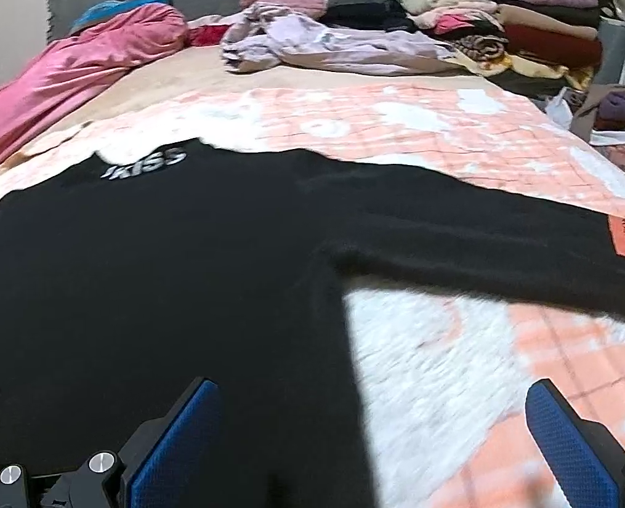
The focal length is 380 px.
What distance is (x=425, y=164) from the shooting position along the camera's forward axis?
36.0 cm

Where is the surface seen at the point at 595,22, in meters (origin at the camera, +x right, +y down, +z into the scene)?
(1.261, -1.152, 1.156)

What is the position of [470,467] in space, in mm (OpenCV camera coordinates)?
(65, 92, 133)

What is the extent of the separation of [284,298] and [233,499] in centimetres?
11.0

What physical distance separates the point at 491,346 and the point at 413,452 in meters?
0.074

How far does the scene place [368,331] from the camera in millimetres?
195

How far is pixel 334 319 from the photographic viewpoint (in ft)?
0.613

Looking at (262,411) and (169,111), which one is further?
(169,111)

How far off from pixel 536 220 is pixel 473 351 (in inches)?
5.61

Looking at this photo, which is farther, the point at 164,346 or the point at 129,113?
the point at 129,113

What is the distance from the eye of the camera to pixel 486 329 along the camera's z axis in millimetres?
188

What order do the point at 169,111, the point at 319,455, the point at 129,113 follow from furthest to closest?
the point at 129,113 → the point at 169,111 → the point at 319,455

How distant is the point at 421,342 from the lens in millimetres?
186

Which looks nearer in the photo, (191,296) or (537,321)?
(537,321)

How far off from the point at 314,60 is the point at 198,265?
0.716 meters

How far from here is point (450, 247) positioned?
0.229 meters

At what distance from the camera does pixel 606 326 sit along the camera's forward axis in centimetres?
18.2

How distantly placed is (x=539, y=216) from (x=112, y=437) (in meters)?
0.323

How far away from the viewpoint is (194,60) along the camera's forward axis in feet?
3.616

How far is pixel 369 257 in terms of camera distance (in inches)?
8.58

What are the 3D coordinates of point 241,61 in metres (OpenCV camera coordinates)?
(-0.186, -0.461, 0.819)

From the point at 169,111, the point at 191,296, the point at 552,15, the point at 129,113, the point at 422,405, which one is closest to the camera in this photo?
the point at 422,405

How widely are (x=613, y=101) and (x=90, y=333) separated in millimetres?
1603
